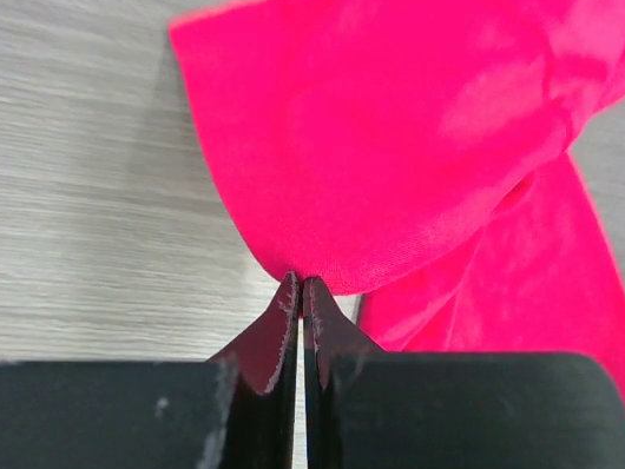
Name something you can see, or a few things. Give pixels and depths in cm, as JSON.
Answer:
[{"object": "soft bright red-pink cloth t-shirt", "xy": [432, 125], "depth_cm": 25.0}]

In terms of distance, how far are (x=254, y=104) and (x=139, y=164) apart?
0.225 ft

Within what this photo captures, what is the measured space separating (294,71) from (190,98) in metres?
0.057

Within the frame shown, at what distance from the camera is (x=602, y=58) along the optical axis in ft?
0.906

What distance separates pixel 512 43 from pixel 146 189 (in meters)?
0.219

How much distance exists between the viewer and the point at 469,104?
254mm

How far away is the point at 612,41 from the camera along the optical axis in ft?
0.914

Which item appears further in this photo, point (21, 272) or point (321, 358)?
point (21, 272)

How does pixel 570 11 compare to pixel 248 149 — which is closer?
pixel 248 149

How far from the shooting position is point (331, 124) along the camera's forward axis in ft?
0.801

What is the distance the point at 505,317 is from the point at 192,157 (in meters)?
0.219

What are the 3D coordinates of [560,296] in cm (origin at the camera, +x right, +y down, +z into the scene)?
(16.9, 4.2, 31.2)

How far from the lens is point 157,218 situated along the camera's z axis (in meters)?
0.249

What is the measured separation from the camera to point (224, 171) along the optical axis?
0.233m

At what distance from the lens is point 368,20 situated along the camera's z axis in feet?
0.839

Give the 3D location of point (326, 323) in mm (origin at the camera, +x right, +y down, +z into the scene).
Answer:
(3, 20, 103)

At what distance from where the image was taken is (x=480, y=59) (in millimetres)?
256

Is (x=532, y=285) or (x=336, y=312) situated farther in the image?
(x=532, y=285)
